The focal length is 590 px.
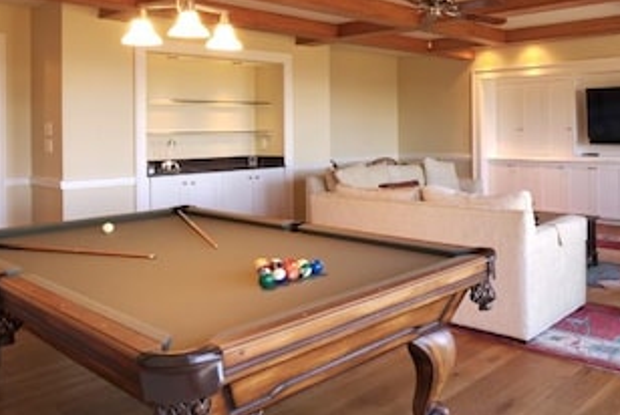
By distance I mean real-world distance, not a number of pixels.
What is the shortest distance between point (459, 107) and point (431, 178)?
1.37 metres

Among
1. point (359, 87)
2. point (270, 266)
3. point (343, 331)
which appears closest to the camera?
point (343, 331)

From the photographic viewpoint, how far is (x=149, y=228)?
3.79 m

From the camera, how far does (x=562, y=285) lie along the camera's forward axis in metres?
3.69

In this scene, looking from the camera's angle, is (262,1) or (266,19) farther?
(266,19)

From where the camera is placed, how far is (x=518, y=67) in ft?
24.2

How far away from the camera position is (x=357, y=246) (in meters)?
2.89

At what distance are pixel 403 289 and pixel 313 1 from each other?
136 inches

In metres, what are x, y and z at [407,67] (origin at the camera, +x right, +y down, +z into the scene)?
(1.54, -2.22, 9.03)

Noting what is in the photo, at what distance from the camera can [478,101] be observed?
8034 millimetres

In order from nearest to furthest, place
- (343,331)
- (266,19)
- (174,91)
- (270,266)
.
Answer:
(343,331) < (270,266) < (266,19) < (174,91)

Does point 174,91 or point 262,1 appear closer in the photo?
point 262,1

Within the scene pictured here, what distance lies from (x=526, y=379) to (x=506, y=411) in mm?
356

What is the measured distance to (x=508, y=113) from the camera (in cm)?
801

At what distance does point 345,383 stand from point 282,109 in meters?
4.64

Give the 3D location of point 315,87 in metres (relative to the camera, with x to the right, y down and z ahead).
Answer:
(0.09, -1.55, 7.59)

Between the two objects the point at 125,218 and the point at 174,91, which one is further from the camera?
the point at 174,91

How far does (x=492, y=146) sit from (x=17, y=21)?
19.0ft

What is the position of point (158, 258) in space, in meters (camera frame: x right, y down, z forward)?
(-0.66, 0.21, 2.98)

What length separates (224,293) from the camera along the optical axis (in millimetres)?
2328

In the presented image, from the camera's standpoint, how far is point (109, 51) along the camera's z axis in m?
5.94

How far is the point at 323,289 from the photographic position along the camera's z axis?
2228mm

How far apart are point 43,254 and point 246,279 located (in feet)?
4.16
